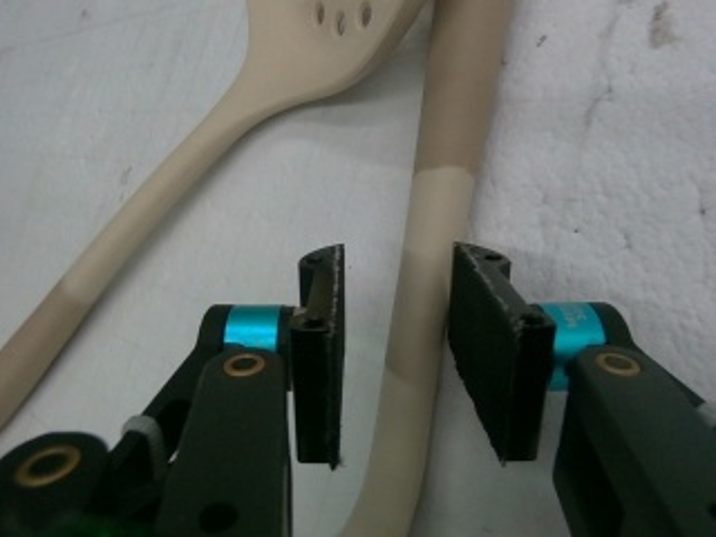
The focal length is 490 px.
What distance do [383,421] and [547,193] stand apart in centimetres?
6.1

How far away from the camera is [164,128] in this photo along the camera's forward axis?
201mm

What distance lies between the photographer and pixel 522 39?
0.121 meters

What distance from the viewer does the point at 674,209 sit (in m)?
0.095

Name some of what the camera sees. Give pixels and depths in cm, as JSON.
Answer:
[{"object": "slotted spatula", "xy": [283, 74], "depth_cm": 15.4}]

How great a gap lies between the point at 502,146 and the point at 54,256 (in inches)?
8.53

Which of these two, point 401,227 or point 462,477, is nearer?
point 462,477

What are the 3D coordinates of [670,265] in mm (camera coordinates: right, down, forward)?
(59, -1, 93)

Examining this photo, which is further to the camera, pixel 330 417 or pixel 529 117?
pixel 529 117

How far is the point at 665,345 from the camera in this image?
90 millimetres

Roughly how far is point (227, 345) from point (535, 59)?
0.321 feet

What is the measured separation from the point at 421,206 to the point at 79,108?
0.770 ft

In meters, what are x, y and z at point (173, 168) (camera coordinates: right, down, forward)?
(-0.066, -0.036, 0.173)

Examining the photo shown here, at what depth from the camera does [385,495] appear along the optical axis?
4.21 inches

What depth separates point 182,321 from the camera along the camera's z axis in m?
0.170

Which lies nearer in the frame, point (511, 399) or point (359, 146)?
point (511, 399)

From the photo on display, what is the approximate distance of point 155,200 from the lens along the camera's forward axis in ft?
0.579

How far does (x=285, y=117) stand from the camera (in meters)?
0.162
